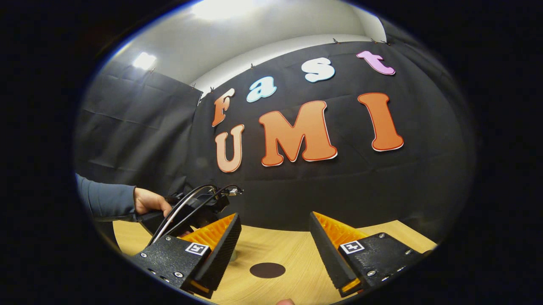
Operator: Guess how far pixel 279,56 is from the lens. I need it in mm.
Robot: Close to 780 millimetres.
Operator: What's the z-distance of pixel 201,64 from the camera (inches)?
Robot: Looks like 52.2 inches.
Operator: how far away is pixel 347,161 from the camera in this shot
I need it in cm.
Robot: Close to 48.2 centimetres.
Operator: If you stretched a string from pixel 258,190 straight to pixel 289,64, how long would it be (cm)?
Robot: About 91.3 centimetres, straight-line.
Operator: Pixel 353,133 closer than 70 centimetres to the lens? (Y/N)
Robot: Y.
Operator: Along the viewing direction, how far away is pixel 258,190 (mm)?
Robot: 678 millimetres, roughly.
